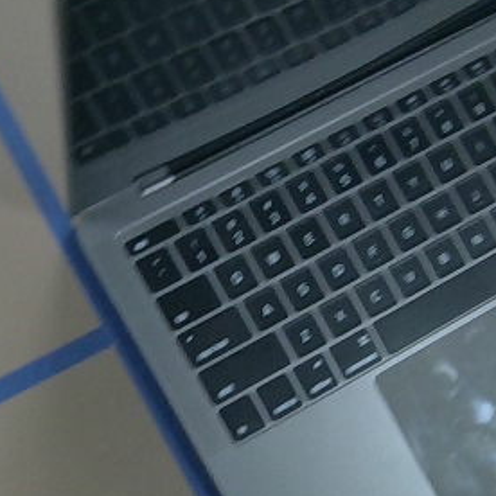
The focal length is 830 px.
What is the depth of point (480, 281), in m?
0.39
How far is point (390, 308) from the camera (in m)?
0.38
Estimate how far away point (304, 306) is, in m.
0.37
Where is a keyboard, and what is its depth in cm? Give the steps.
Location: (295, 279)
Opposite edges: (364, 114), (468, 310)
Size in the image = sqrt((468 - 364)^2 + (310 - 114)^2) = 222 px
Actual size: about 10.1 cm
Distance = focal length * actual size / size in the image = 830 * 10.1 / 222 = 37.8 cm
